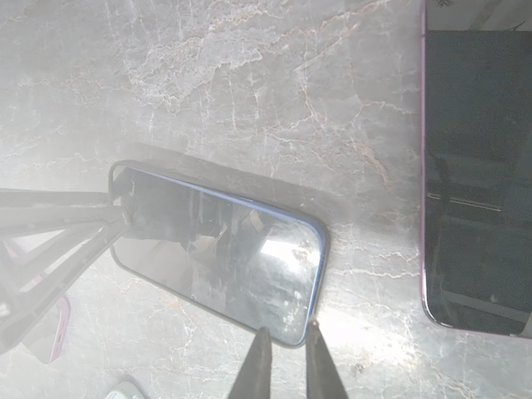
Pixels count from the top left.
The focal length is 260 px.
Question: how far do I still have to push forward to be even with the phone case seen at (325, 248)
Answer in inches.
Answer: The phone case seen at (325, 248): 2.0 in.

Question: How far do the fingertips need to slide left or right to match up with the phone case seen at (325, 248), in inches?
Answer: 0.9 in right.

